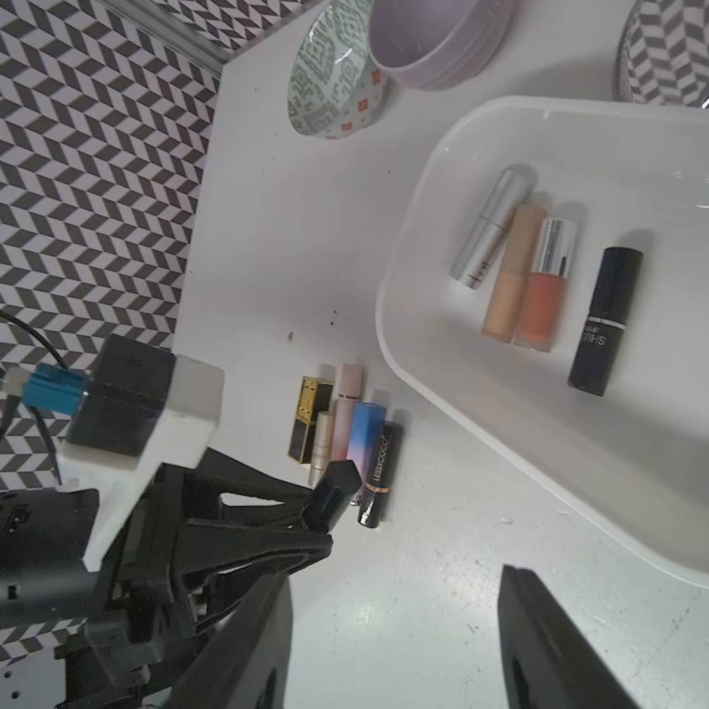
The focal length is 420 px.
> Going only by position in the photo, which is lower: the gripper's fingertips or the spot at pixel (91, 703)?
The spot at pixel (91, 703)
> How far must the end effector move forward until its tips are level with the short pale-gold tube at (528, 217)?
Approx. 21.6cm
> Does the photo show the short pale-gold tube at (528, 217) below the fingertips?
No
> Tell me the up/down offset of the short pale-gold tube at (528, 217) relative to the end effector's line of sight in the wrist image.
Up by 3.4cm
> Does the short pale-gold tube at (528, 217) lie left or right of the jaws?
Right
